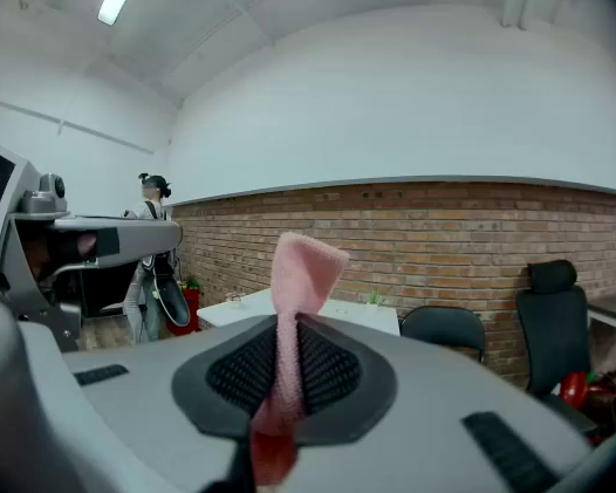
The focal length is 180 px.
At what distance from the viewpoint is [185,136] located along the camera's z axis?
1608 mm

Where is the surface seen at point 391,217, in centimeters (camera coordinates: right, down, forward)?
(46.5, -15.3, 93.3)

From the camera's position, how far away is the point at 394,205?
927 millimetres

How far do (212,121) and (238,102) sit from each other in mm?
374

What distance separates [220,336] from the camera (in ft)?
0.240

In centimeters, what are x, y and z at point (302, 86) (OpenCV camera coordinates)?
(-0.9, -116.2, 98.4)

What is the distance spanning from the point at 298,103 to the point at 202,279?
5.734ft

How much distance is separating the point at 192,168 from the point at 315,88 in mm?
1405

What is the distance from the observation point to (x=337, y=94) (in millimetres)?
888

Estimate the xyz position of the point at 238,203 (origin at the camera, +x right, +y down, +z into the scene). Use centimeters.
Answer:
(-58.4, -35.9, 137.7)

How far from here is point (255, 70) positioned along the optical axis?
46.16 inches

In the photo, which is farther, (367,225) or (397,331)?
(367,225)

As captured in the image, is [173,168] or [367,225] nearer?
[367,225]

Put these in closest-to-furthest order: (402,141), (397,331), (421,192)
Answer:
1. (397,331)
2. (402,141)
3. (421,192)

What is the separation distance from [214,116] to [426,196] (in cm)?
200.0

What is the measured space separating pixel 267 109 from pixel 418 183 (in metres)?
1.193

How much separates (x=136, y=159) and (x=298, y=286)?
8.940 feet

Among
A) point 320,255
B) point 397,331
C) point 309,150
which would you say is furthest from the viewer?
point 309,150

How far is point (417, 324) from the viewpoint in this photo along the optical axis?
802mm

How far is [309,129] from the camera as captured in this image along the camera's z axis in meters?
0.967

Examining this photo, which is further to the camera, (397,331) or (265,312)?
(265,312)

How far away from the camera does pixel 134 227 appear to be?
87 millimetres

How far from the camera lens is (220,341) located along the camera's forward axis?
0.224 feet
